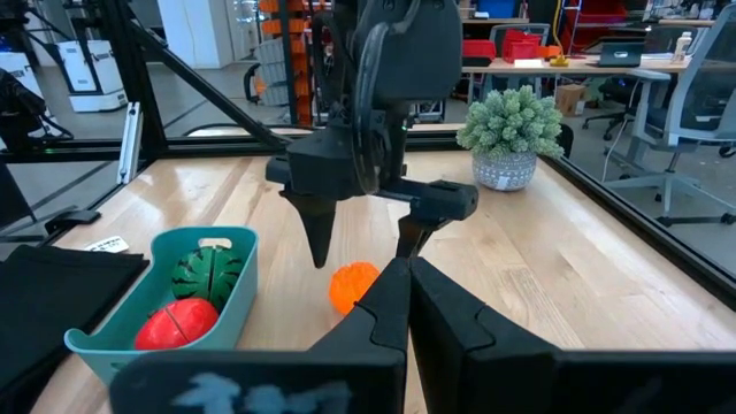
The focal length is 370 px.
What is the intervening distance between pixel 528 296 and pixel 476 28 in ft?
11.700

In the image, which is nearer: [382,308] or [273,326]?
[382,308]

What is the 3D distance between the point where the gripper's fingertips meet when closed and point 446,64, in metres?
0.144

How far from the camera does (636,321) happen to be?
0.331 meters

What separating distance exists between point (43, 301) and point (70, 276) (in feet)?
0.123

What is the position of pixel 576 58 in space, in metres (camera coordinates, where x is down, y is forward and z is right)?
(-0.978, 2.396, 1.343)

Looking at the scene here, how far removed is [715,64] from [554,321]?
2235 mm

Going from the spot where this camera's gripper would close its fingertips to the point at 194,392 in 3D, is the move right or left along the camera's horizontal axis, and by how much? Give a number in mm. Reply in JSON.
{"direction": "left", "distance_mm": 27}

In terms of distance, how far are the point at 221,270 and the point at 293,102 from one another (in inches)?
96.42

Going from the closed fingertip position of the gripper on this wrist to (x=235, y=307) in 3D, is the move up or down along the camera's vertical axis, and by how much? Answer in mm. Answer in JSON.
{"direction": "down", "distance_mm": 59}

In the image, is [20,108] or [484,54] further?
[484,54]

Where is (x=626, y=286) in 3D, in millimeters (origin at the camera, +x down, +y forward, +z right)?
(79, 372, 258)

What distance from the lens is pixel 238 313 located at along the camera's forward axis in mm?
303

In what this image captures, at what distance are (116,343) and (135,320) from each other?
0.092 feet

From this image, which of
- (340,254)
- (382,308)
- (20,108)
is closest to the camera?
(382,308)

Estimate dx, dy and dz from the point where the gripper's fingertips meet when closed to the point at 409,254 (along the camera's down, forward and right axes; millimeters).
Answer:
(18, 192, 22)

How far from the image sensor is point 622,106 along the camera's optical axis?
3.584 metres

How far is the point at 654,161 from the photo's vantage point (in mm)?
2573

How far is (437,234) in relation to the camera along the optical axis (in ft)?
1.529

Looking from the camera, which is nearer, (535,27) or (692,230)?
(692,230)

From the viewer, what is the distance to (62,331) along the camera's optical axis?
0.309m

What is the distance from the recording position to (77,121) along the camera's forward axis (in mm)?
3419

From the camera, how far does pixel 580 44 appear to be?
354.8cm

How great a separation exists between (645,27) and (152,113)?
171.04 inches

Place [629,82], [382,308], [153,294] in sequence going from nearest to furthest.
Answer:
[382,308] < [153,294] < [629,82]

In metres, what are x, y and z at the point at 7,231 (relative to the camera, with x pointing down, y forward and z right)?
(0.124, 2.021, -1.980)

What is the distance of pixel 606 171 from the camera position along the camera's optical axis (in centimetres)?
265.9
